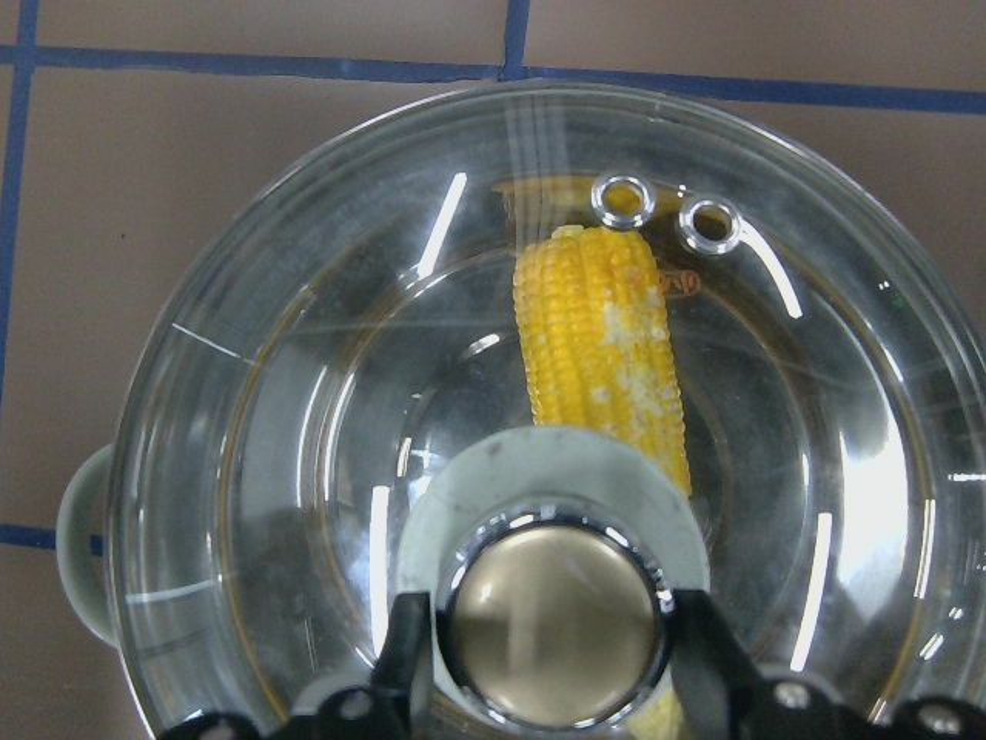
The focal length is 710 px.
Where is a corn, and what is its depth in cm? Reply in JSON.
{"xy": [587, 284], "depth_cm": 23.2}
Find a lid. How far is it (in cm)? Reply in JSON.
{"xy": [627, 265], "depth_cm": 23.2}
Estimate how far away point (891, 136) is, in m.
0.311
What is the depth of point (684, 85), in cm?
32.0
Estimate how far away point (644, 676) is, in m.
0.136
